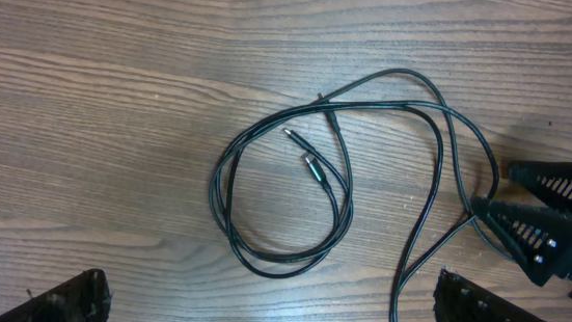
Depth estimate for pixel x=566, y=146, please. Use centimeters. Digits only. 35.4
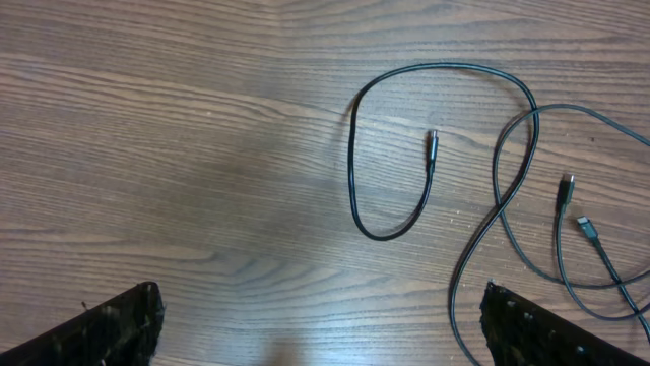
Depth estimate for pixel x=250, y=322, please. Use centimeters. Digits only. 34.7
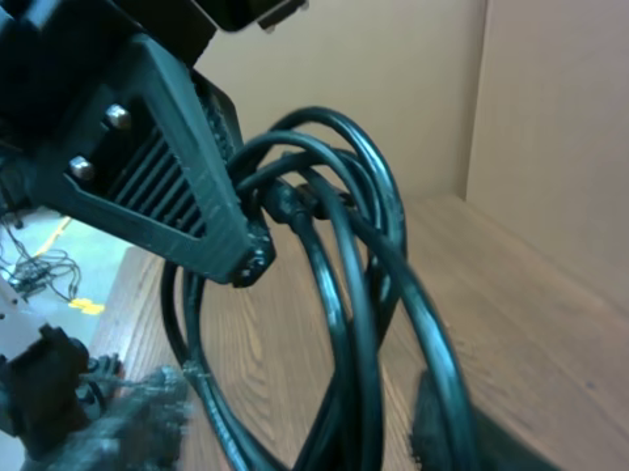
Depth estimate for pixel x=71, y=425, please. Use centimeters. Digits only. 44.4
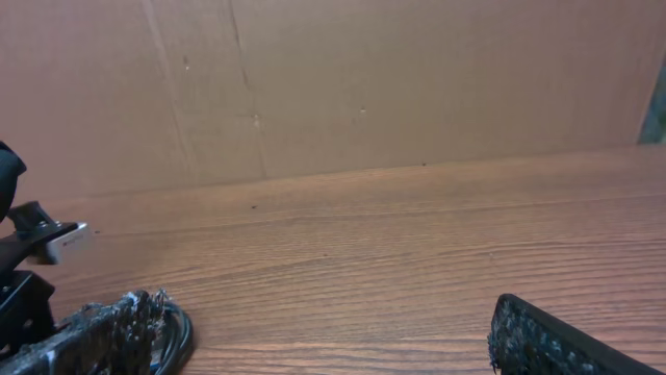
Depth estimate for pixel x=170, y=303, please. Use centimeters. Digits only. 35.9
